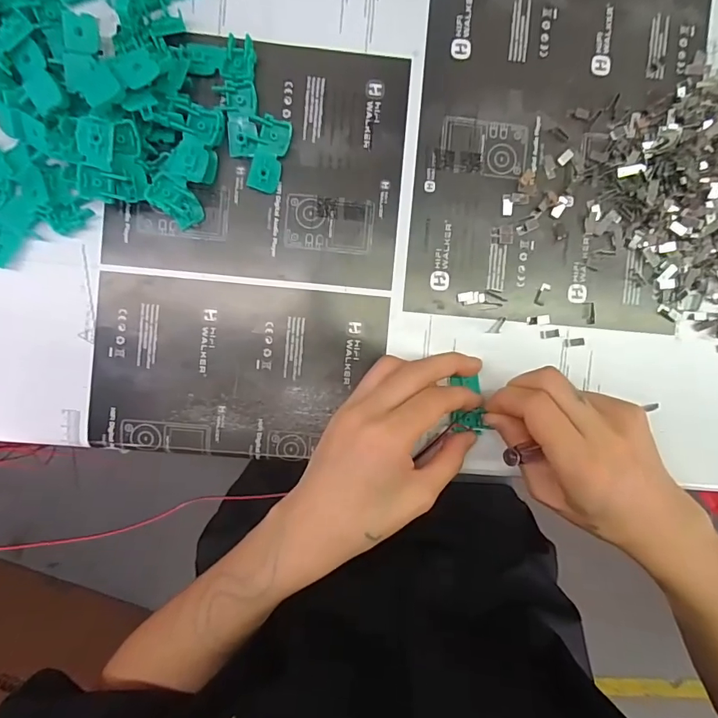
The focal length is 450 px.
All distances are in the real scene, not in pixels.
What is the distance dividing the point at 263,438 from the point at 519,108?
0.876 ft

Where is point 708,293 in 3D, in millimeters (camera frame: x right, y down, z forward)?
(229, -43, 297)

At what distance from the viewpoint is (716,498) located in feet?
3.446

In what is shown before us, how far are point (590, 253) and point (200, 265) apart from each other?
0.819 feet

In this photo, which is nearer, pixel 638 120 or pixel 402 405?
pixel 402 405

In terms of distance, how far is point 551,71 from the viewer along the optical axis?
0.951 ft

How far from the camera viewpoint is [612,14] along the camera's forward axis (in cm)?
29.1

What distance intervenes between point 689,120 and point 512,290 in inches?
6.10

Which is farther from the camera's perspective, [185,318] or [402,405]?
[185,318]

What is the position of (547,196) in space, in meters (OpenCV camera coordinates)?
(0.121, -0.105, 0.291)

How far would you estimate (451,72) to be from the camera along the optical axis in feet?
0.940

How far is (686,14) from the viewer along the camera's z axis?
29.1cm

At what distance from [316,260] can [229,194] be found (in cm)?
6.7

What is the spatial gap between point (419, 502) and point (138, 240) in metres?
0.231

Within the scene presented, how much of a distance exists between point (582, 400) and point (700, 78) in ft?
0.756

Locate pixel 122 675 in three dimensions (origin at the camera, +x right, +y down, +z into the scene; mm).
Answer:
(-149, 200, 285)

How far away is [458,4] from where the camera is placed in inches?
11.23

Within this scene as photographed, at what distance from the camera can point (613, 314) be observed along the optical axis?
0.300m

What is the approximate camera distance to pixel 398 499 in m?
0.244

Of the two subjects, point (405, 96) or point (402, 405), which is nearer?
point (402, 405)

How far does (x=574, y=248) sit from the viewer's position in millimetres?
295
